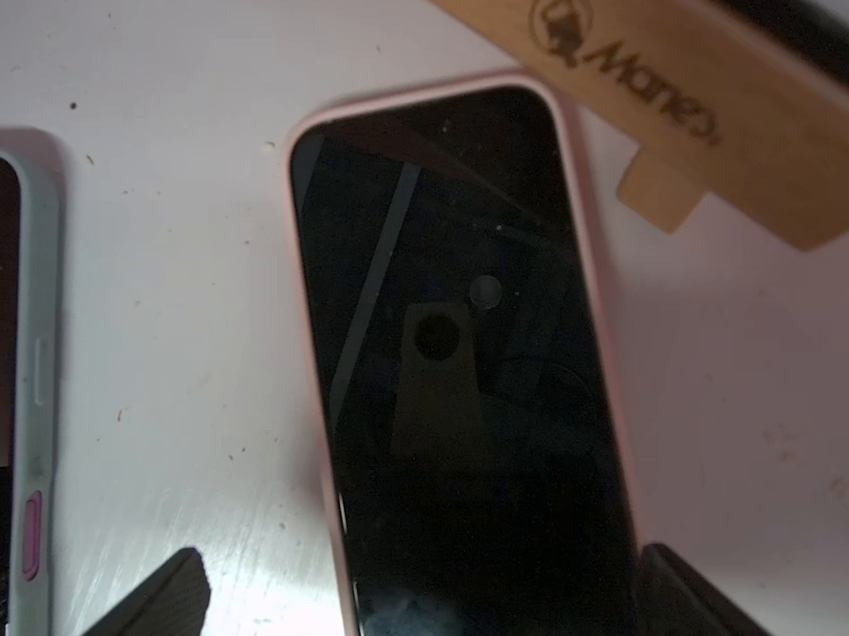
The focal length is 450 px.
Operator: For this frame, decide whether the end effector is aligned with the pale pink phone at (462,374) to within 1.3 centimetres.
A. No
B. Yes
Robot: A.
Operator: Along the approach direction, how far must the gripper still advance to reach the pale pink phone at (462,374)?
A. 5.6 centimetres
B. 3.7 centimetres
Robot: B.
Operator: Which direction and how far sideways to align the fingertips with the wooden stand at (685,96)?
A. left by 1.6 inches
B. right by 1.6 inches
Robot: B.
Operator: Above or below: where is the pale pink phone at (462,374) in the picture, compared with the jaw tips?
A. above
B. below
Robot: A.
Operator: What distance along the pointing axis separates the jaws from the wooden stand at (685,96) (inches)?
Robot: 0.6 inches
